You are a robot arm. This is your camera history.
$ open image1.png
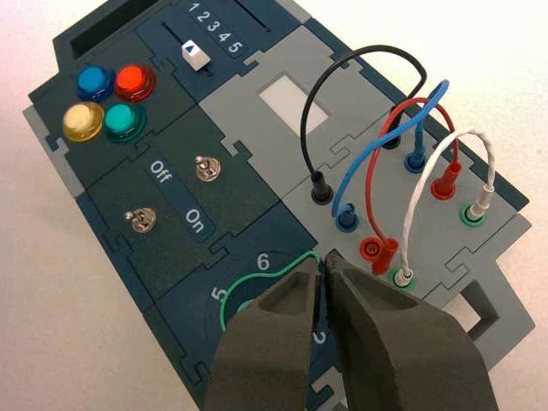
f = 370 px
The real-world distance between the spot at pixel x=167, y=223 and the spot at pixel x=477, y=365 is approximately twenty centimetres.
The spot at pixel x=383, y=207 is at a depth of twenty centimetres.
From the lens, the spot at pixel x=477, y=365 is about six centimetres away.
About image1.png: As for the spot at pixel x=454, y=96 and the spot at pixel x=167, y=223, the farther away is the spot at pixel x=454, y=96.
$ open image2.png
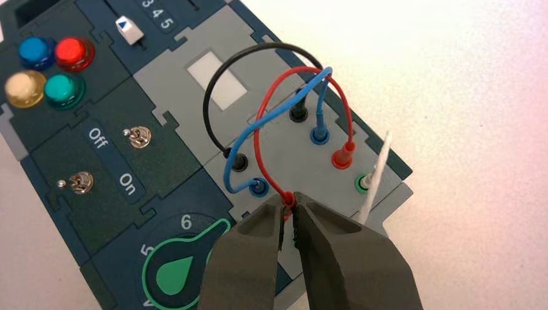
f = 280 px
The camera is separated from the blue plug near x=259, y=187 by seventeen centimetres.
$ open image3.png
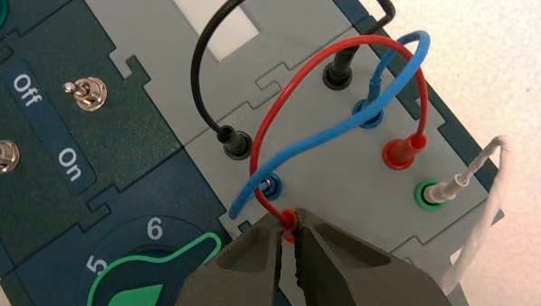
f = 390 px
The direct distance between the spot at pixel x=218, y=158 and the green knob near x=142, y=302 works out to seven centimetres.
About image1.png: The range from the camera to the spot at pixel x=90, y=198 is twenty-four centimetres.
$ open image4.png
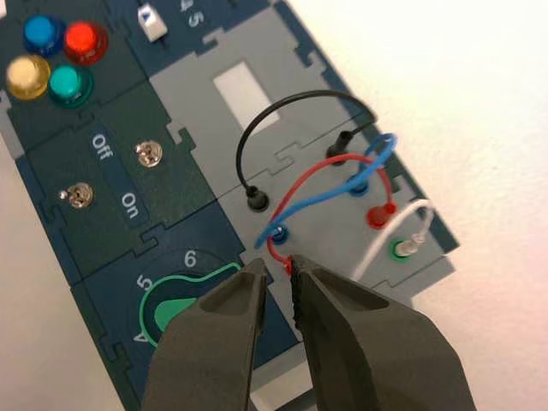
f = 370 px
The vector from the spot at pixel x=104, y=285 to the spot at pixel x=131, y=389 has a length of six centimetres.
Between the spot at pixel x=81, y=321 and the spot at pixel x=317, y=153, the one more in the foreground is the spot at pixel x=317, y=153.
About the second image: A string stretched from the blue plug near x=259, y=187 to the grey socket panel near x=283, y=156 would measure three centimetres.
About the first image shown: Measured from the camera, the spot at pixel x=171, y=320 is twenty-one centimetres away.
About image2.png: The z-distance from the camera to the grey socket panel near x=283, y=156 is eighteen centimetres.
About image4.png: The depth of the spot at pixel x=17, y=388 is twenty-eight centimetres.
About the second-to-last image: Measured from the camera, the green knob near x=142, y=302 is fourteen centimetres away.
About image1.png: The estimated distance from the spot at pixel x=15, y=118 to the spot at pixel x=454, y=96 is forty-three centimetres.
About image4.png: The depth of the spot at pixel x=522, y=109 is twenty-nine centimetres.
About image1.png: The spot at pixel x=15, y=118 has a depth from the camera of thirty-nine centimetres.
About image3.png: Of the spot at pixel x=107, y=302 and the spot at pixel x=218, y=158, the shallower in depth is the spot at pixel x=107, y=302.
